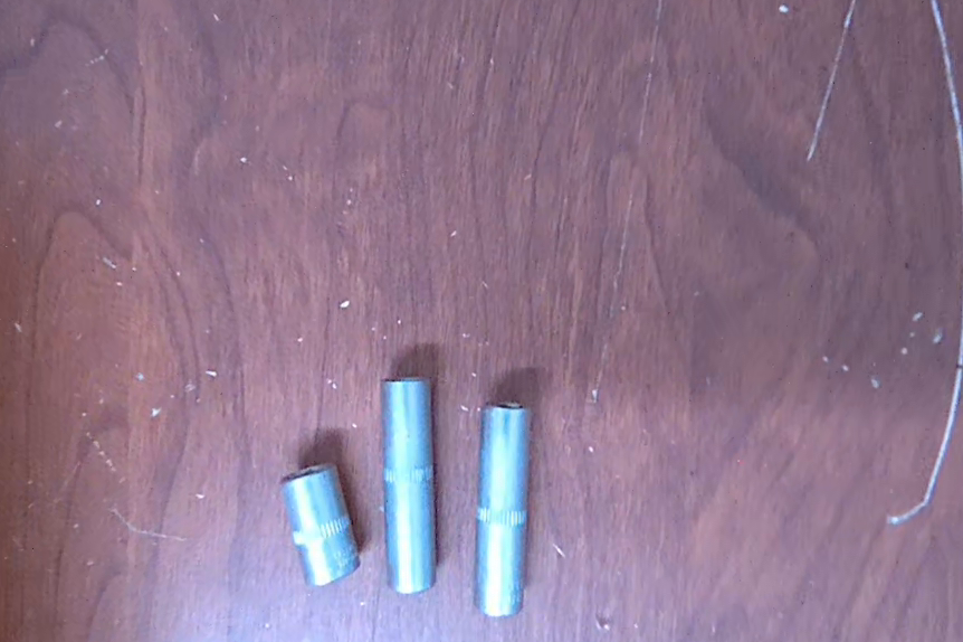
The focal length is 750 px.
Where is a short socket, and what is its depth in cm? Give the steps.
Pixel: (324, 538)
Edge pixels: (304, 470), (336, 579)
Size in pixels = sqrt((336 - 304)^2 + (579 - 470)^2) = 114 px
Actual size: about 2.5 cm
Distance = focal length * actual size / size in pixels = 750 * 2.5 / 114 = 16.4 cm
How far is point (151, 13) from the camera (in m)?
0.185
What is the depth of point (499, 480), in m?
0.170
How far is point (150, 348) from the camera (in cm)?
18.8
